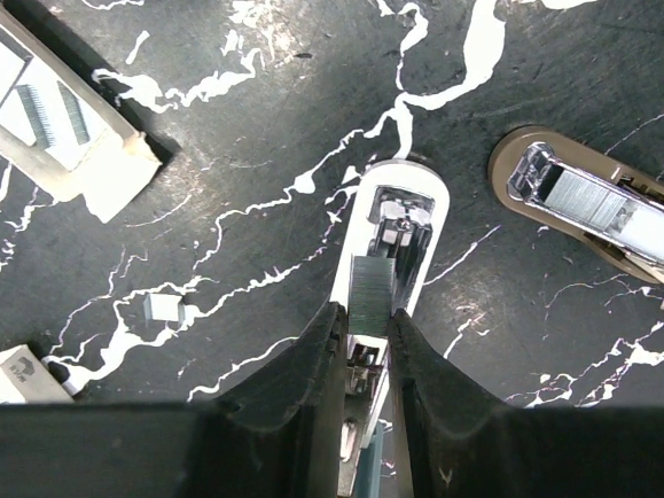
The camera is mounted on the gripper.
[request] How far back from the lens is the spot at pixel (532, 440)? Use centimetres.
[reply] Approx. 3.1 cm
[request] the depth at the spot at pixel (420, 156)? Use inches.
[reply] Approx. 6.3 in
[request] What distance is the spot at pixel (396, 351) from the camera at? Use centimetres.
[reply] Approx. 10.3 cm
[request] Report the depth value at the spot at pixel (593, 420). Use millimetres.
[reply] Approx. 32 mm
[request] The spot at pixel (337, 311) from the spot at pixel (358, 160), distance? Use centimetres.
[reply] Approx. 5.4 cm
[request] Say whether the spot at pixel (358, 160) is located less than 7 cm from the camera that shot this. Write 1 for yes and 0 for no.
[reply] 0
